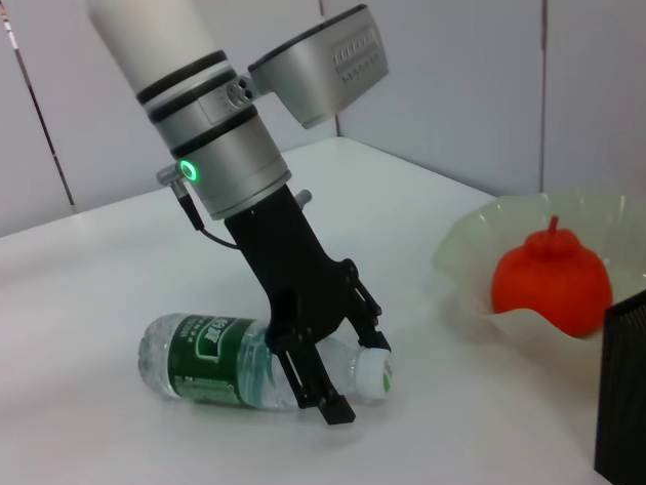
Calculate the distance from the white cap at x=371, y=372 to pixel x=198, y=440.
[1] 129 mm
[2] 75 mm
[3] 221 mm
Answer: 1
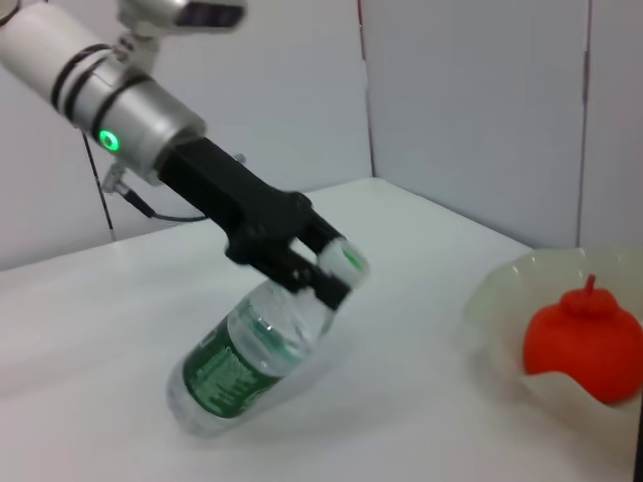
Calculate the distance from the plain pale wall at x=472, y=100 to pixel x=111, y=230.
[1] 268 mm
[2] 139 mm
[3] 518 mm
Answer: 3
